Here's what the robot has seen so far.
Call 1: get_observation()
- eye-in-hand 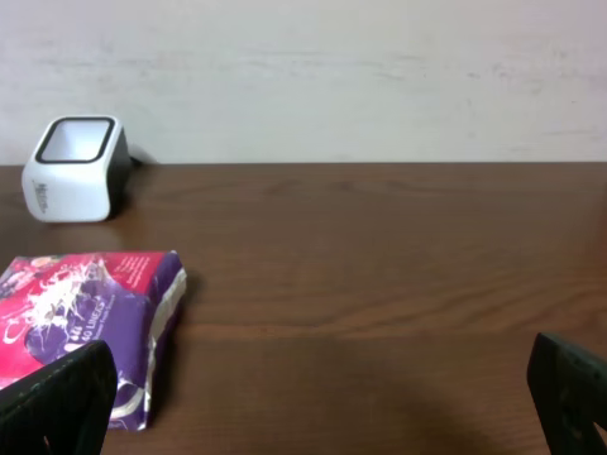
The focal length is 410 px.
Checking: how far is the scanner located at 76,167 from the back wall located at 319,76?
About 0.310 m.
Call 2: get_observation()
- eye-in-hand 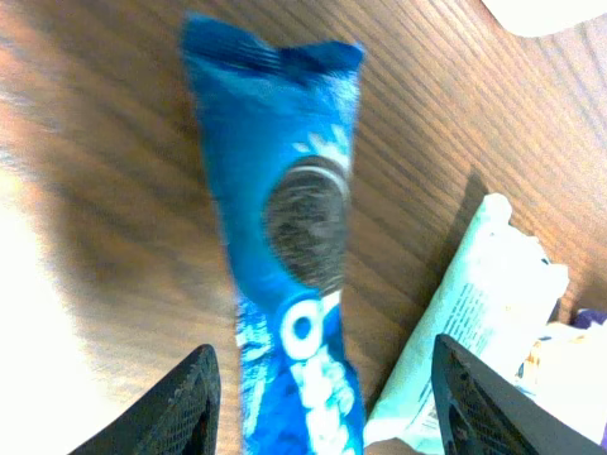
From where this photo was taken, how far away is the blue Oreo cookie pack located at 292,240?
About 0.117 m.
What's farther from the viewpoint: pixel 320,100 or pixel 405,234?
Pixel 405,234.
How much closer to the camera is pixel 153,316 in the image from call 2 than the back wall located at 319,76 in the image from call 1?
0.401 m.
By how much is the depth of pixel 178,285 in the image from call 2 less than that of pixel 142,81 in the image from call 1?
0.395 m.
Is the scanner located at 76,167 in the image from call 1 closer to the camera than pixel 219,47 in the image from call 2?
No.
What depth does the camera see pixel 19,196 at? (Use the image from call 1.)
About 0.514 m.
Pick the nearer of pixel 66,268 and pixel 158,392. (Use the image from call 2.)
Pixel 158,392.
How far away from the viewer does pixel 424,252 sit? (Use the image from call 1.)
About 0.419 m.
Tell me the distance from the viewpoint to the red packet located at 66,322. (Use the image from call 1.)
About 0.246 m.
